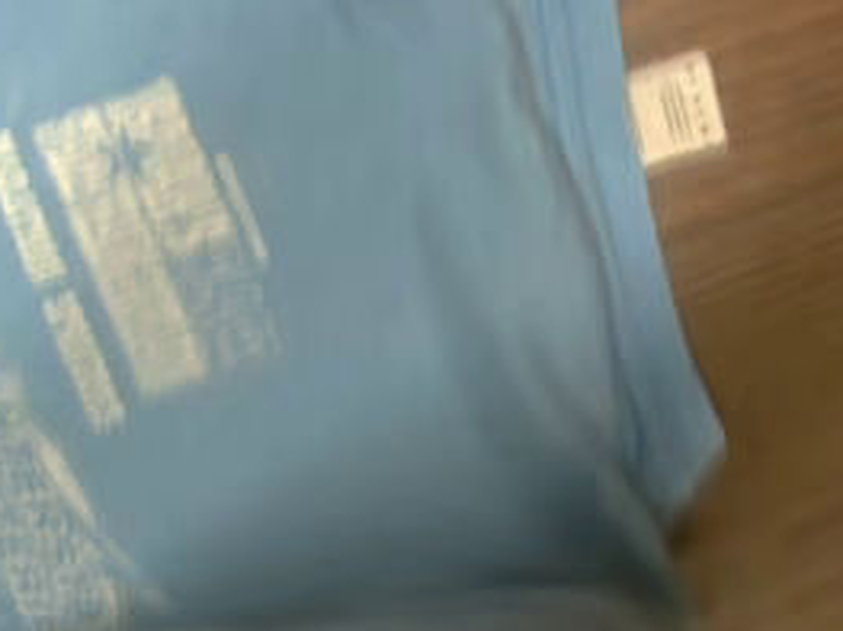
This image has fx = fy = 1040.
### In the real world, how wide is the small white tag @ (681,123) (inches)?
1in wide.

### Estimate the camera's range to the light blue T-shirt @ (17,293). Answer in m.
Somewhere near 0.34m.

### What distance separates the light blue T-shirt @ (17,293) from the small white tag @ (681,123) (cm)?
That's roughly 21cm.

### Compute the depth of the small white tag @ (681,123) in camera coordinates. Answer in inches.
12in, roughly.

